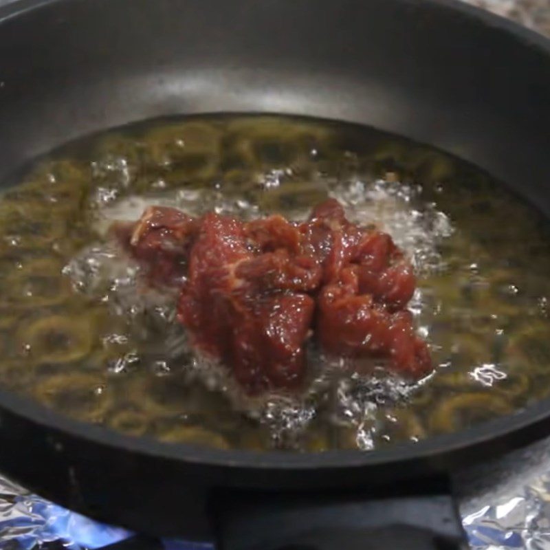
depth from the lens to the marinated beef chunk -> 578 mm.
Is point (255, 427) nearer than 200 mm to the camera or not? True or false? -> False.
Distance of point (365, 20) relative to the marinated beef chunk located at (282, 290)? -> 221 mm.
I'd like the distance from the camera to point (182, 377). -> 591 mm.
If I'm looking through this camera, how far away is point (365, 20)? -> 748 mm.
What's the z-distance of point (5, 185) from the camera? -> 688 mm.
